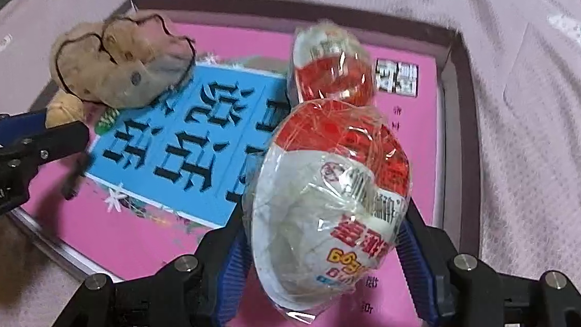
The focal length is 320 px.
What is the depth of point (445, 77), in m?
0.217
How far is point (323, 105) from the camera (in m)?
0.115
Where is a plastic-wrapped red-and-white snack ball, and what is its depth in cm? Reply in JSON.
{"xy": [325, 202], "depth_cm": 8.7}
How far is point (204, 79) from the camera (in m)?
0.220
